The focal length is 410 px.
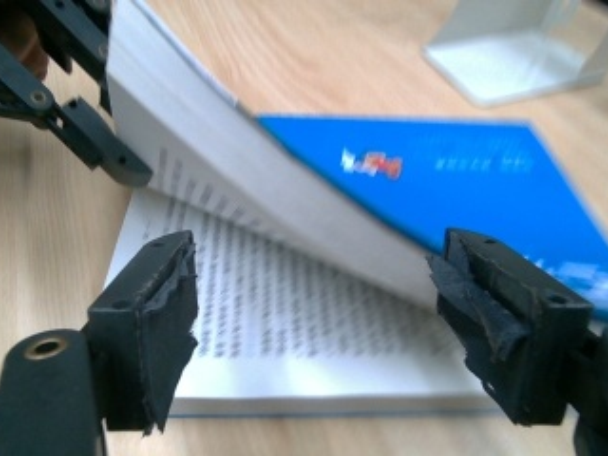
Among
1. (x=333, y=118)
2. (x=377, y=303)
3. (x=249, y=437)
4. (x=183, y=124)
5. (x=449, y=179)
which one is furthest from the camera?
(x=333, y=118)

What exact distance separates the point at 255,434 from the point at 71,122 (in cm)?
14.4

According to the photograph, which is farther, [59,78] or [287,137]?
[59,78]

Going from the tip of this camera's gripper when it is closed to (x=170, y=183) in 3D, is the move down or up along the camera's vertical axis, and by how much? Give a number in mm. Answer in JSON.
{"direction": "up", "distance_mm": 25}

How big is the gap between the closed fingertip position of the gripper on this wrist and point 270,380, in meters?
0.086

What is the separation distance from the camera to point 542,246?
20.3 centimetres

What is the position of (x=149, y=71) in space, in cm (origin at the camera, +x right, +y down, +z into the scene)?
(-5.4, -5.5, 14.1)

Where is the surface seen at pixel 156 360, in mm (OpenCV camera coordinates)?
(-26, 23, 72)

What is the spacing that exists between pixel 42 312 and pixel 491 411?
0.699 feet

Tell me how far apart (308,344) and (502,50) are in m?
0.342

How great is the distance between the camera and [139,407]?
6.9 cm

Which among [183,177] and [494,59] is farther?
[494,59]

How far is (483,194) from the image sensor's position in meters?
0.222

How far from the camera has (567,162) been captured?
0.964 ft

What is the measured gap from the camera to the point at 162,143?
15.1 centimetres

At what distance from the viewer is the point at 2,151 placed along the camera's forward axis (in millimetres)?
260

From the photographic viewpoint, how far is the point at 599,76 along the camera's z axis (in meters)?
0.368

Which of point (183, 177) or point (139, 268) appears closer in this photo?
point (139, 268)

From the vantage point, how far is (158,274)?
78 mm

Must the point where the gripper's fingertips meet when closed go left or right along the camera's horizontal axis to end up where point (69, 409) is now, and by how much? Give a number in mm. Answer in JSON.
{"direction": "left", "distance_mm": 33}

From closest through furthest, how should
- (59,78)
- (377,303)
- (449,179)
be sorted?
(377,303)
(449,179)
(59,78)

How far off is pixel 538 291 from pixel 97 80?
185 mm

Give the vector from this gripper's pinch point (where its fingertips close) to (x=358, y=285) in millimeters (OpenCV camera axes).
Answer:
(23, 22, 91)

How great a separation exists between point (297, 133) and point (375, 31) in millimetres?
207

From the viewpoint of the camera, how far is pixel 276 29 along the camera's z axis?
38.3cm

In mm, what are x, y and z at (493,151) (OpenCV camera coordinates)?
(110, -45, 246)

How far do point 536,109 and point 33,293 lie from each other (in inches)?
14.44
